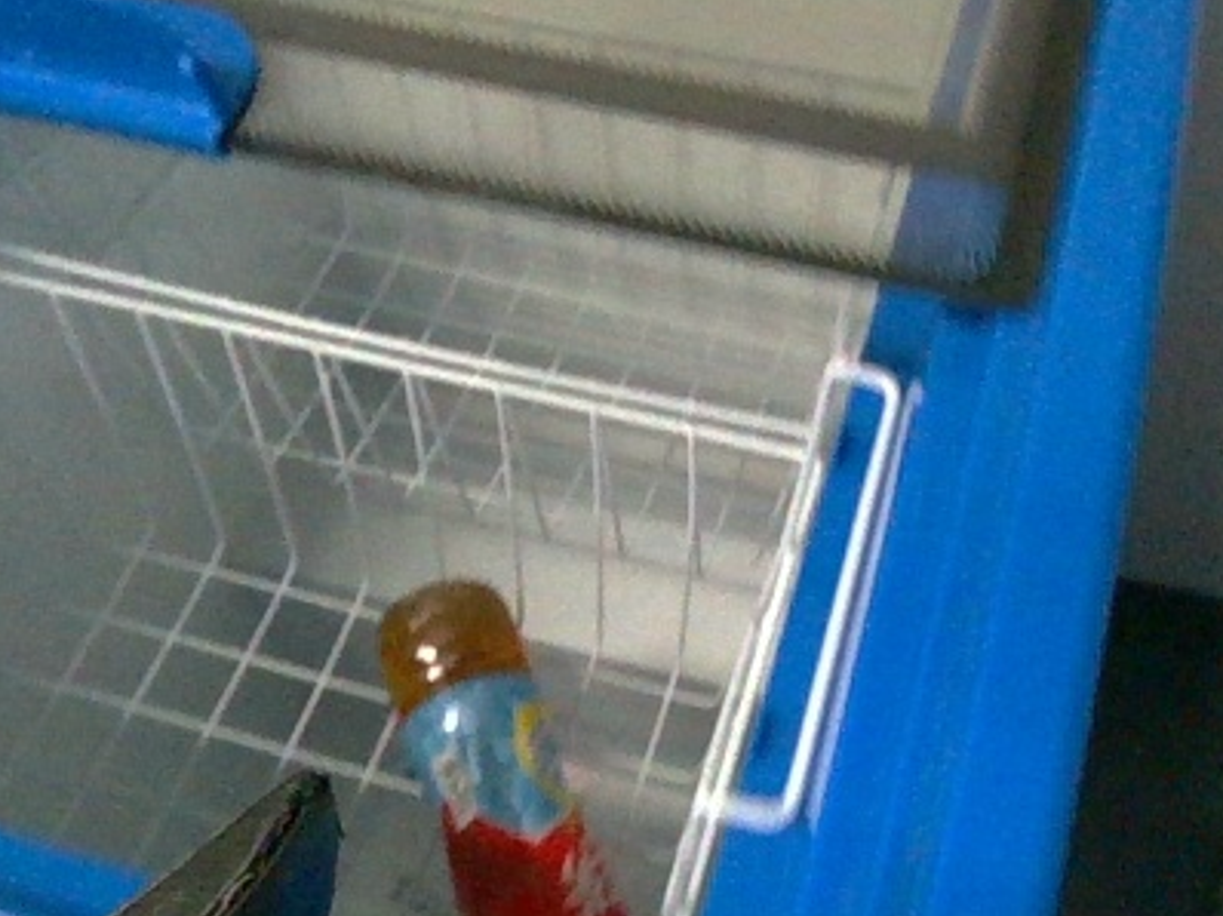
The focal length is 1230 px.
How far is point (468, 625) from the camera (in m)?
0.50
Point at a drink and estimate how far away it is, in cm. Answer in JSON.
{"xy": [496, 797], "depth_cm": 46.7}
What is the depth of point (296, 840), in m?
0.09
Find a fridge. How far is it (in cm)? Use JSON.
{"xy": [1049, 567], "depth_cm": 26.5}
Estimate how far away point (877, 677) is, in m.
0.30
